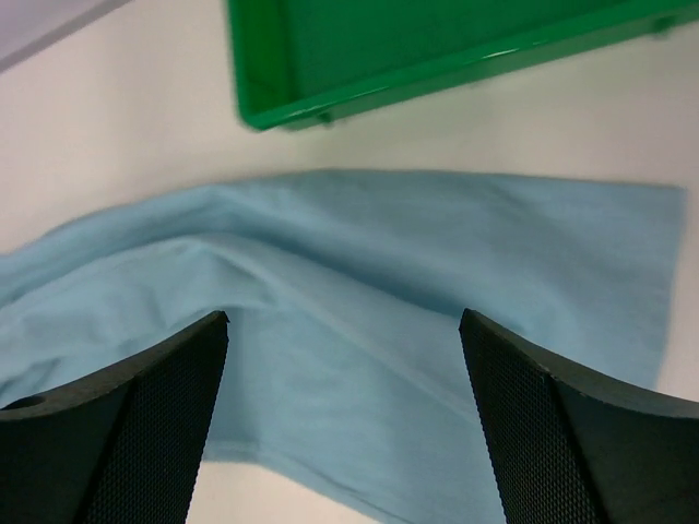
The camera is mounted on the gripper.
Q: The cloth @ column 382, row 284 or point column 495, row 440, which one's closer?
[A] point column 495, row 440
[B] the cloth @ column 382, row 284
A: A
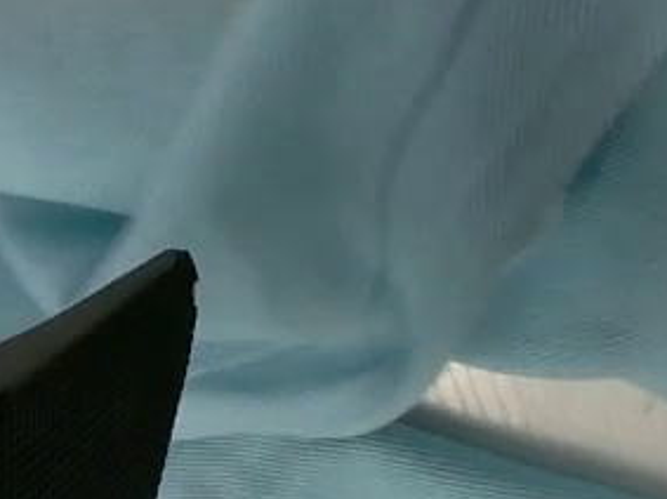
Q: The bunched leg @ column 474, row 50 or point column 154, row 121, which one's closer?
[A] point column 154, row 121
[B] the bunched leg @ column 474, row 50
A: B
